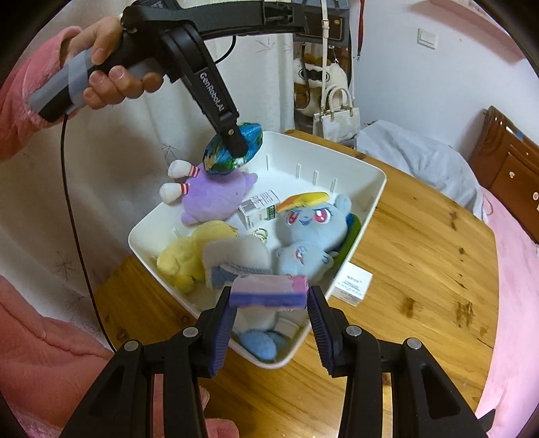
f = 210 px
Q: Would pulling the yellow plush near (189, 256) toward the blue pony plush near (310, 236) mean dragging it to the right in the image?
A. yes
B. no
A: A. yes
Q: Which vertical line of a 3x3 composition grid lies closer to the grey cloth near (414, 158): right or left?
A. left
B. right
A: B. right
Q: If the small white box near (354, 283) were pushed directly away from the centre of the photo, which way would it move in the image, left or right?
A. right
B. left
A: A. right
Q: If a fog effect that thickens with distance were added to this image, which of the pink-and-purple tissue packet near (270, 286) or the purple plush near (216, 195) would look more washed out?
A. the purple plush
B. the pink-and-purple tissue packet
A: A. the purple plush
